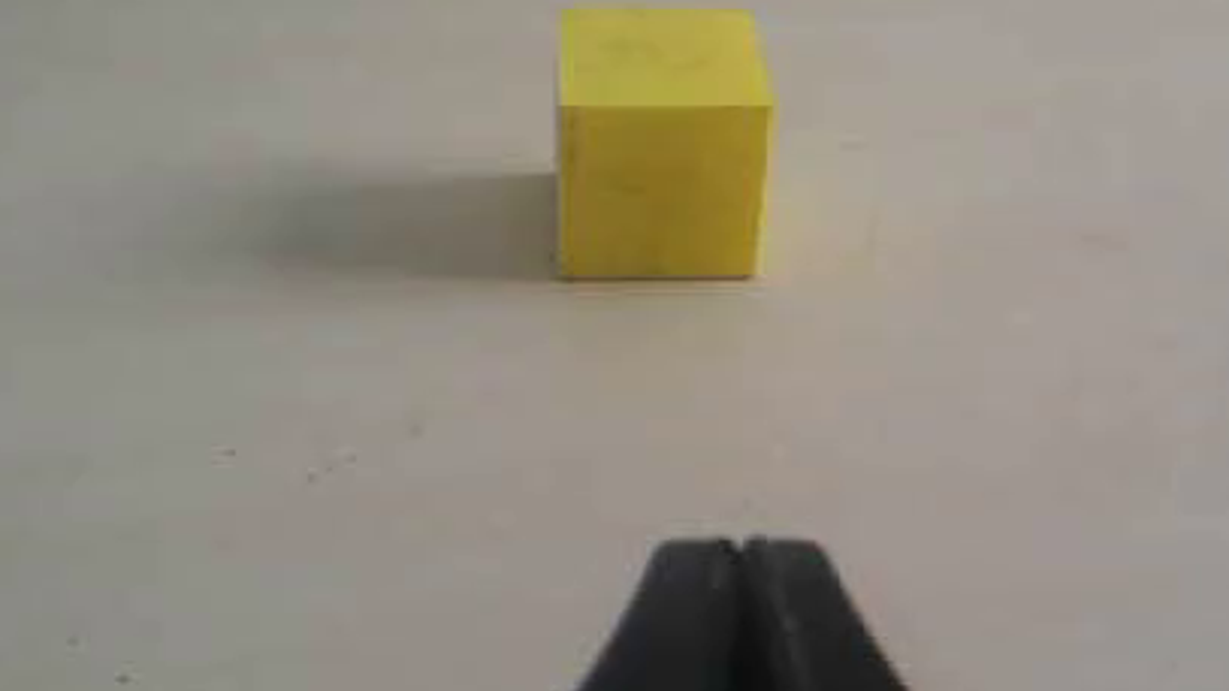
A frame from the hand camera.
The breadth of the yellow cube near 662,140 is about 5.9 cm.
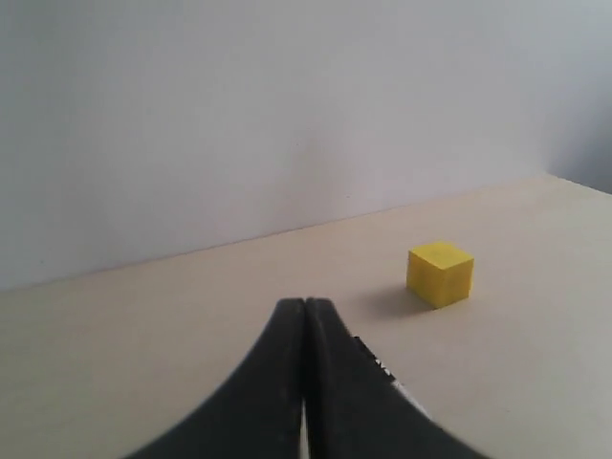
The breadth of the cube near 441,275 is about 8.5 cm.
